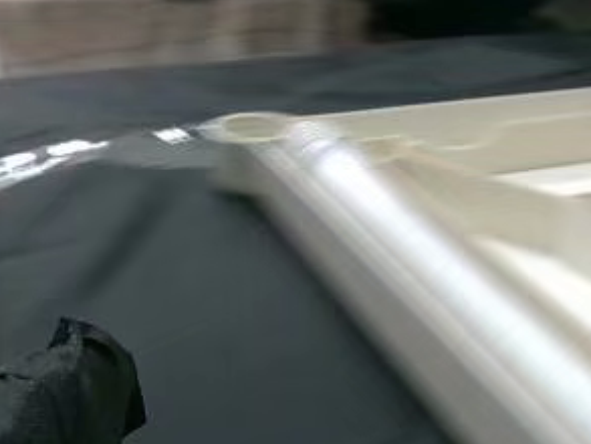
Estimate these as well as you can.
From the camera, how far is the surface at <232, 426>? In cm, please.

~32.1 cm.

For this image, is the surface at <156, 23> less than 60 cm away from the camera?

No.

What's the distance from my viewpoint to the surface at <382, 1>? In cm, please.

~106.0 cm.

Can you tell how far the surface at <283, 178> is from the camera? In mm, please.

~474 mm.

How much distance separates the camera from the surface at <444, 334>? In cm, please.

~31.9 cm.

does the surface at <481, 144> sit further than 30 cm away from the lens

Yes.

